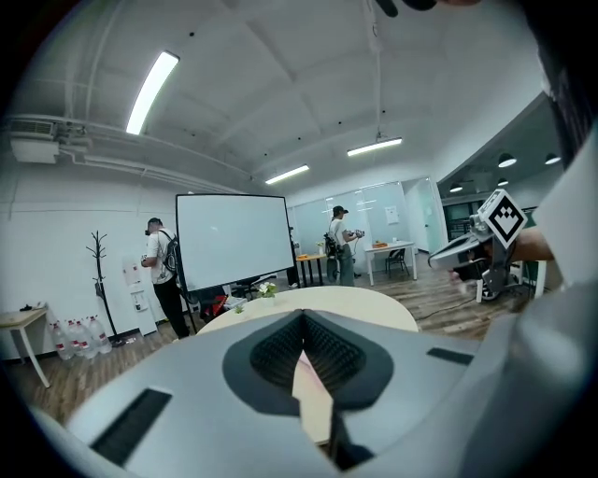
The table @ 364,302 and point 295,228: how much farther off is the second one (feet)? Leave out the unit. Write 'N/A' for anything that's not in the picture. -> 12.9
